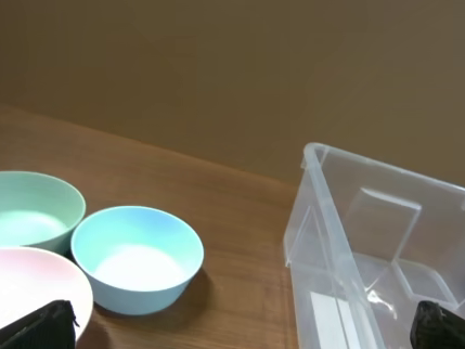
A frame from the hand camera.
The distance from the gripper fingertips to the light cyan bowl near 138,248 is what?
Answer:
I'd put it at 310 mm.
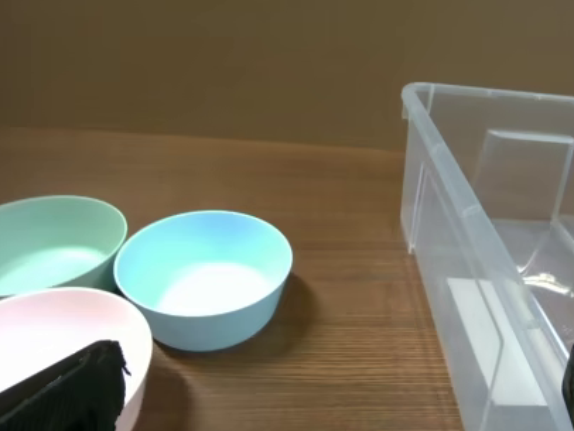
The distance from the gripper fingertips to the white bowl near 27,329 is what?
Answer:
I'd put it at 265 mm.
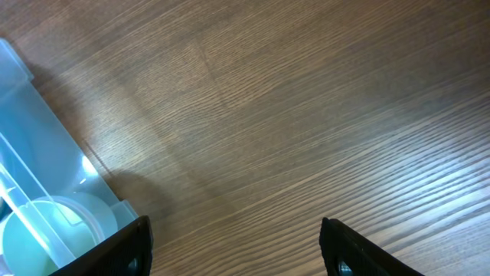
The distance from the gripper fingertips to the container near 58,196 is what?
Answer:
I'd put it at 281 mm.
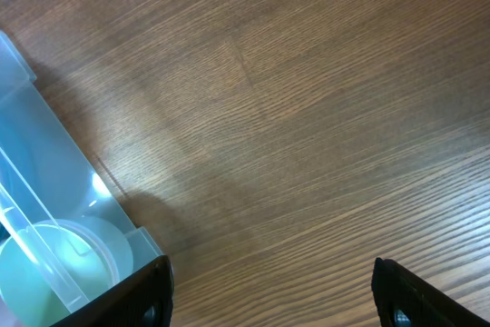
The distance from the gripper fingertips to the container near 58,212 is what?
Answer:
I'd put it at 299 mm.
